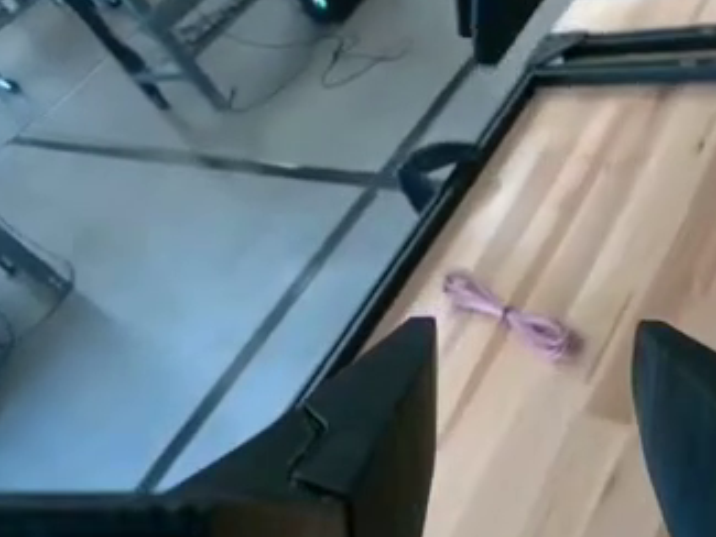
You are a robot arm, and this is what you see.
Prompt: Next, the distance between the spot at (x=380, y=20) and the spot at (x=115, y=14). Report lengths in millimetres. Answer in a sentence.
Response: The segment joining the spot at (x=380, y=20) and the spot at (x=115, y=14) has a length of 1523 mm.

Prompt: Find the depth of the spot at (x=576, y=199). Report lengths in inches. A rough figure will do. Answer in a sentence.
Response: From where the picture was taken, the spot at (x=576, y=199) is about 26 in away.

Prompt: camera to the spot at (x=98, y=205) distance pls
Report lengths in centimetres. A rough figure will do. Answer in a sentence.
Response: Relative to the camera, the spot at (x=98, y=205) sits at a depth of 362 cm.

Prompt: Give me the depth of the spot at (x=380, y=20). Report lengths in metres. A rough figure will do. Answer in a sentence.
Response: The spot at (x=380, y=20) is at a depth of 3.51 m.

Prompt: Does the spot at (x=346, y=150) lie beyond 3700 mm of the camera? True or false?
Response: False.

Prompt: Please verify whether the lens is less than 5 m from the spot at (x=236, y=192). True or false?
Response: True.

